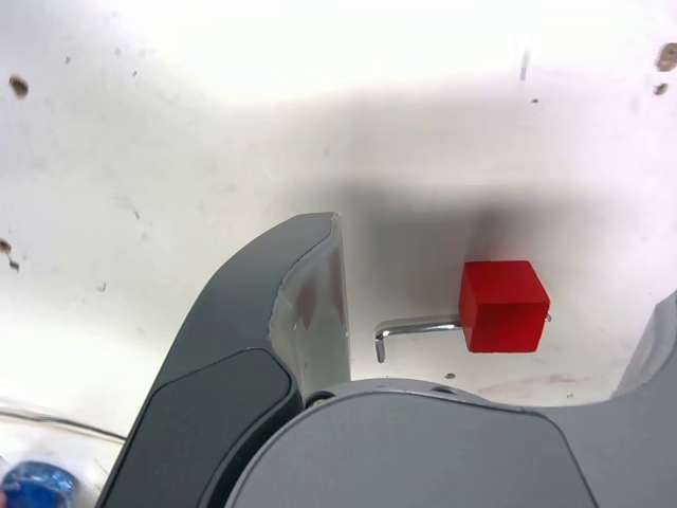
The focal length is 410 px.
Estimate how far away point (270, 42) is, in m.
0.19
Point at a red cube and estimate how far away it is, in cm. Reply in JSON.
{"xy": [504, 302], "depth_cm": 22.3}
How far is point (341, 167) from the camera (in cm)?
22.7
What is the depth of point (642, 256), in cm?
24.5
